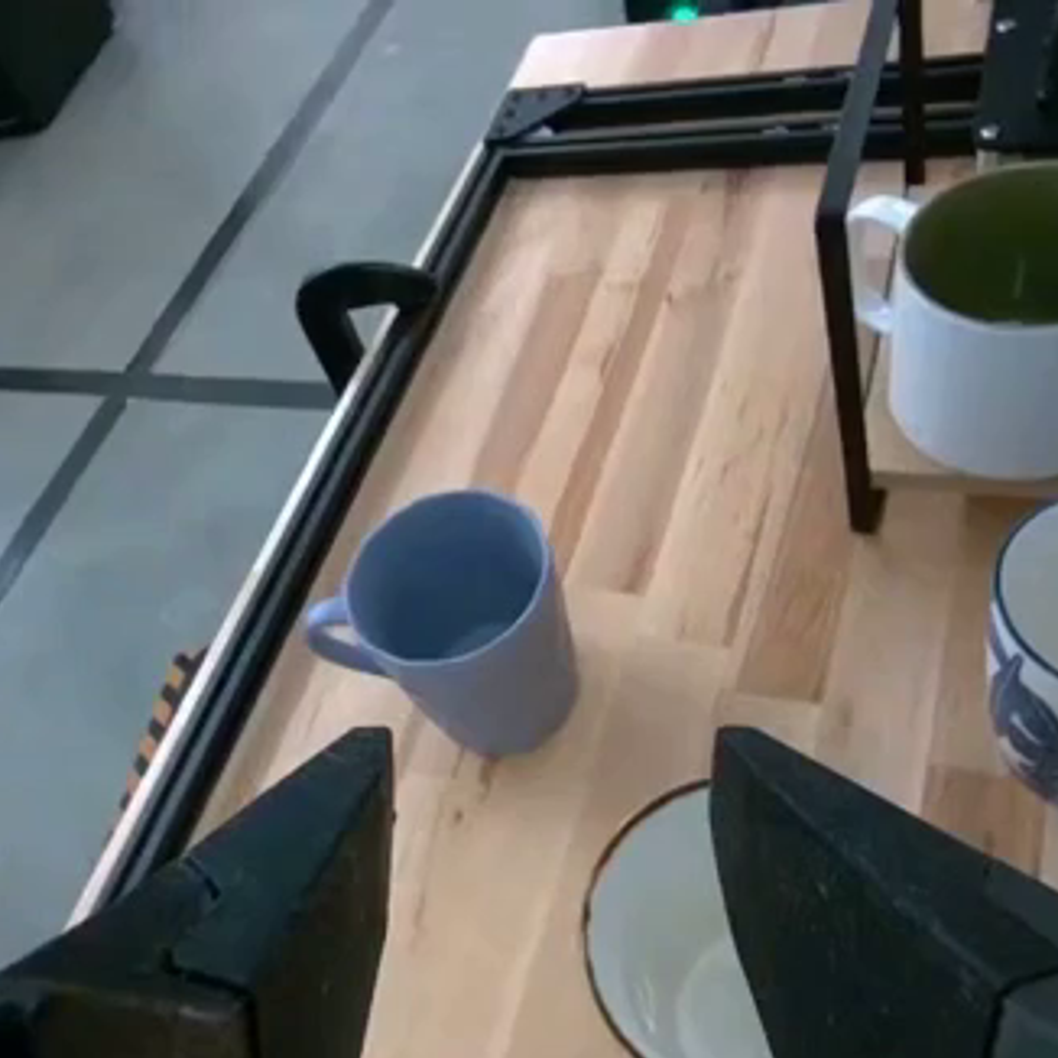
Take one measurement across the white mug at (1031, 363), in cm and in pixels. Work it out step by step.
True span: about 12.4 cm
Edges: (1003, 167), (1047, 475)
Apparent span = sqrt((1047 - 1003)^2 + (475 - 167)^2) = 311 px
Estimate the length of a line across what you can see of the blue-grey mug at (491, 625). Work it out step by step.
True span: about 10.9 cm
Edges: (365, 546), (576, 678)
Apparent span = sqrt((576 - 365)^2 + (678 - 546)^2) = 249 px
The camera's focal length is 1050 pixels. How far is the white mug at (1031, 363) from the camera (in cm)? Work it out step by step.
Distance = focal length * true span / apparent span = 1050 * 12.4 / 311 = 41.9 cm
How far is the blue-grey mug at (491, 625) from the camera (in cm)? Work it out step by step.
Distance = focal length * true span / apparent span = 1050 * 10.9 / 249 = 46.0 cm
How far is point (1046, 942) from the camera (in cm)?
6.4
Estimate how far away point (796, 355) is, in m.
0.575
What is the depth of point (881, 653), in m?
0.460
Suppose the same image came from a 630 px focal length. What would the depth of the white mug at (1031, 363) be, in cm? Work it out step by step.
Distance = focal length * true span / apparent span = 630 * 12.4 / 311 = 25.1 cm
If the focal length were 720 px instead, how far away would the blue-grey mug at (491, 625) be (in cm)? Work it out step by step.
Distance = focal length * true span / apparent span = 720 * 10.9 / 249 = 31.5 cm
